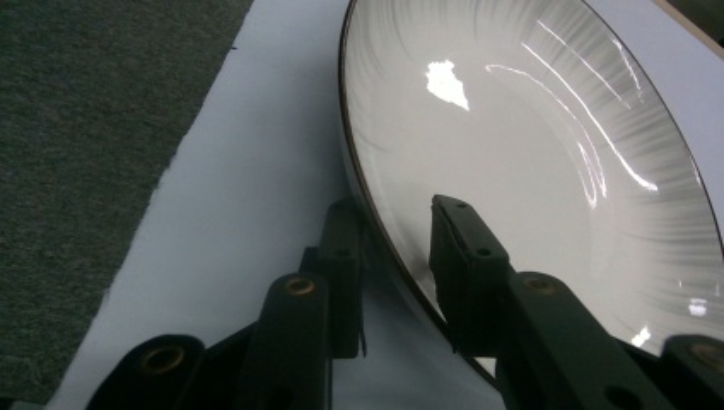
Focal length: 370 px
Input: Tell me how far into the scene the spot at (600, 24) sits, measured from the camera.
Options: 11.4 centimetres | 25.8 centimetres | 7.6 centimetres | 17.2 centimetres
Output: 17.2 centimetres
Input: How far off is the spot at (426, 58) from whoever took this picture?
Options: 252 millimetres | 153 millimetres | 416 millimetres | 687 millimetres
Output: 153 millimetres
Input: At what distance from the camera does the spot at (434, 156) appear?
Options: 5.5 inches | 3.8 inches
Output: 5.5 inches
